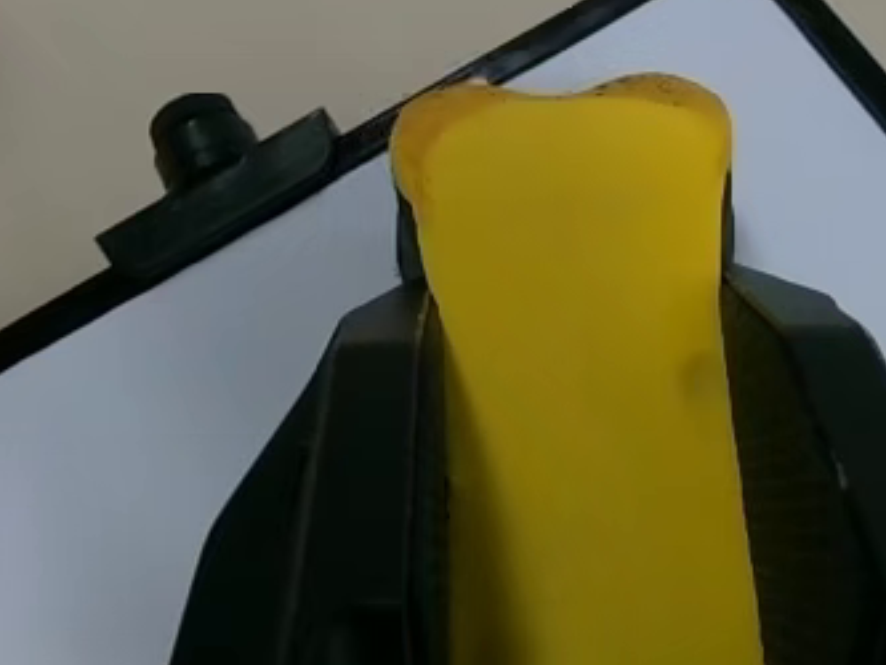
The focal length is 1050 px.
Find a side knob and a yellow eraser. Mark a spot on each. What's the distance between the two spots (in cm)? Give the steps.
Side knob: pixel (192, 139), depth ≈ 13.2 cm
Yellow eraser: pixel (578, 381), depth ≈ 9.4 cm
Difference across the image ≈ 5.1 cm
Depth difference = 13.2 − 9.4 = 3.8 cm
Straight-line distance = √(difference across the image² + depth difference²) = √(5.1² + 3.8²) = 6.4 cm
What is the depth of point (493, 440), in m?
0.092
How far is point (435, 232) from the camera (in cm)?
9.8
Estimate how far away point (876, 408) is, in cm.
7.4
